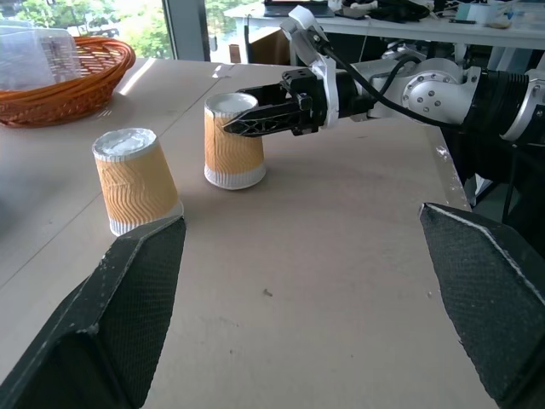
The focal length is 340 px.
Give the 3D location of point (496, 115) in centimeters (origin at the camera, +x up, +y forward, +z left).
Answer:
(8.2, 30.6, -20.8)

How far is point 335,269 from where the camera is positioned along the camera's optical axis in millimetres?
280

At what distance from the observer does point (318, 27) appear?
30.0 cm

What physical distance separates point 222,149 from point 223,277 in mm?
140

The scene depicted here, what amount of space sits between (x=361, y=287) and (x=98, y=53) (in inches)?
24.38

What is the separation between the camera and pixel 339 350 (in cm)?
22.2

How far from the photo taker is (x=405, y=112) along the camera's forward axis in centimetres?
32.0

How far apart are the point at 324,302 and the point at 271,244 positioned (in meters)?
0.074

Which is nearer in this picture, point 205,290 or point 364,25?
point 205,290

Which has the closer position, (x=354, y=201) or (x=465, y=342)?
(x=465, y=342)

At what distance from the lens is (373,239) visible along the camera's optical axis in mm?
308

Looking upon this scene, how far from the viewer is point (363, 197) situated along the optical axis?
355mm

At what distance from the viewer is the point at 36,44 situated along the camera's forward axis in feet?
1.618

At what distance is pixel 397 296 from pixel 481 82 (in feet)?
0.694

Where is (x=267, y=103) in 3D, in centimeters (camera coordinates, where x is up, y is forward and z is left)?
(11.3, 37.6, 0.4)

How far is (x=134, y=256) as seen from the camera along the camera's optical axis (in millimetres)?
69

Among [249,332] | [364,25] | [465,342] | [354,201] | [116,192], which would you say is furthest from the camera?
[364,25]

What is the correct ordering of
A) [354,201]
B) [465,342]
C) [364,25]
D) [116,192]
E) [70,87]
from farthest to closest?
1. [364,25]
2. [70,87]
3. [354,201]
4. [116,192]
5. [465,342]

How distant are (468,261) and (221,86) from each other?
0.605 meters

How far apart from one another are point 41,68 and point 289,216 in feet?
1.461

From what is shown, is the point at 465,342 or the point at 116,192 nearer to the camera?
the point at 465,342

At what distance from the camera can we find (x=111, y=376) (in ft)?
0.198

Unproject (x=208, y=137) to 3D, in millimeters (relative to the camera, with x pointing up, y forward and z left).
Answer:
(70, 352, 66)
